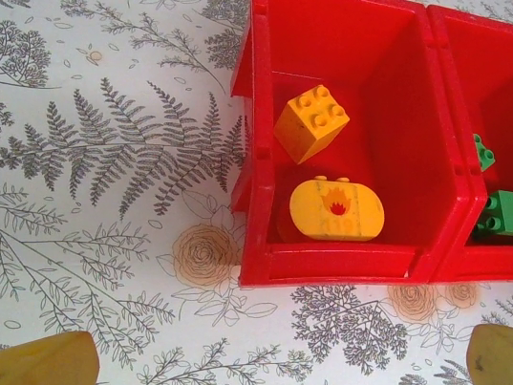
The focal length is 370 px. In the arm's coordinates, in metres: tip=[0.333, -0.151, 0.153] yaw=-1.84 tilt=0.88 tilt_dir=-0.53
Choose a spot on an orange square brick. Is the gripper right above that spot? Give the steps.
Orange square brick: at (311, 120)
Where the gripper would land: (212, 355)
Error right in the image ~ 0.050 m
Error up in the image ~ 0.138 m
Image right, in the arm's axes = (cos(yaw), sin(yaw)) = (cos(-1.84), sin(-1.84)) = (-0.266, -0.964)
Image up, in the arm's axes = (-sin(yaw), cos(yaw)) = (0.964, -0.266)
Move = error right * image right + error up * image up = 0.050 * (-0.266, -0.964) + 0.138 * (0.964, -0.266) = (0.120, -0.085) m
Target = tip + move = (0.333, -0.151) + (0.120, -0.085) = (0.453, -0.236) m
Length of the move = sqrt(0.120**2 + (-0.085)**2) = 0.147 m
Lined up (within 0.02 m)? 0.147 >= 0.02, so no
